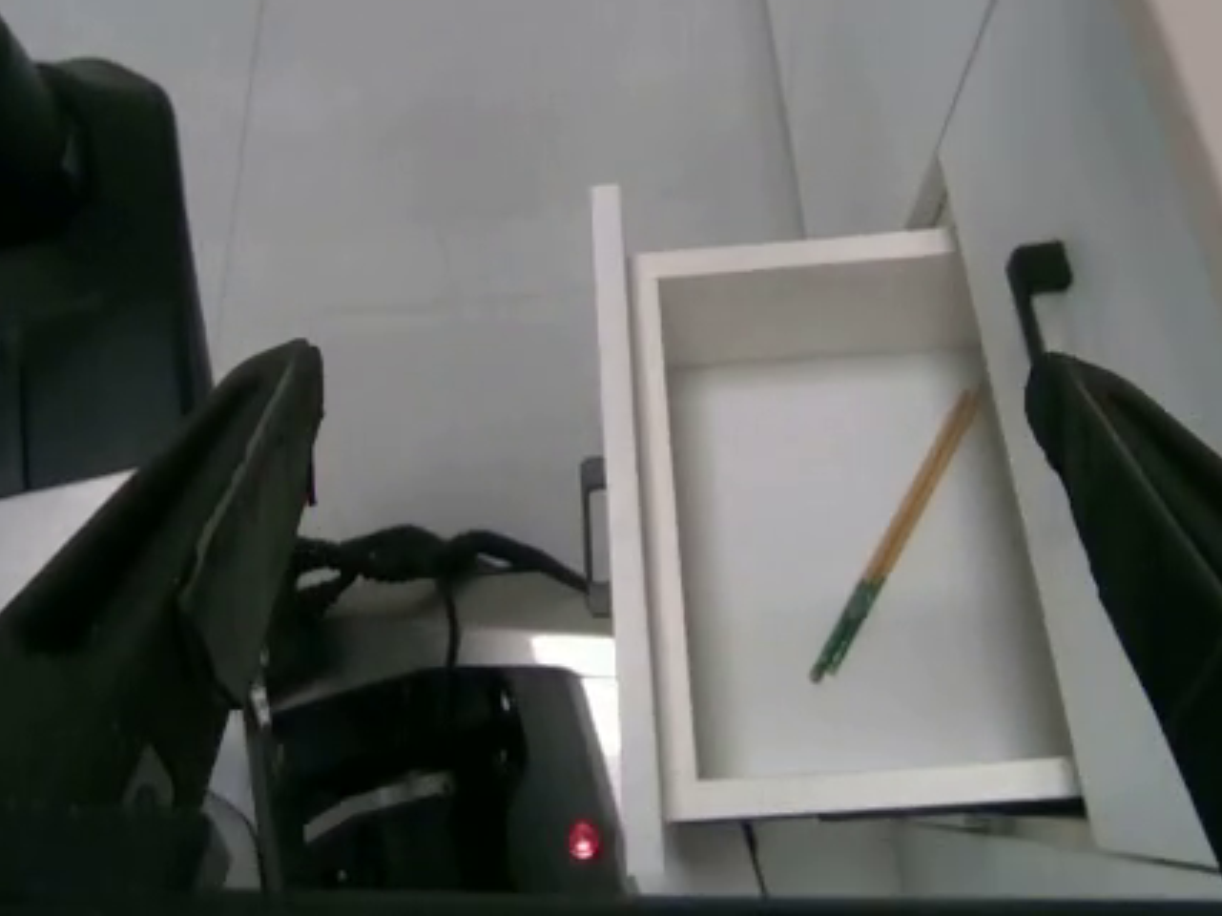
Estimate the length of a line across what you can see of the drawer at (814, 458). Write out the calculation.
True span ≈ 31.6 cm
Edge pixels: (792, 245), (852, 811)
Span in the image = √((852 − 792)² + (811 − 245)²) = 569 px
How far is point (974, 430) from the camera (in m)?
0.64
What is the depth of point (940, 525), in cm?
61.2
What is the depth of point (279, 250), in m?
1.26
